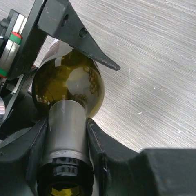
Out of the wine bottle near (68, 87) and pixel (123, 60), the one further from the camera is pixel (123, 60).
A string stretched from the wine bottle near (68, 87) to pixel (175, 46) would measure 29.9 cm.
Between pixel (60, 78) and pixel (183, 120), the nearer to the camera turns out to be pixel (60, 78).
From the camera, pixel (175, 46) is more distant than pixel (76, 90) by 22.4 cm.
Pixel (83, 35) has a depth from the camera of 14.3 cm.
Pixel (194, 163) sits 3.5 cm from the camera.
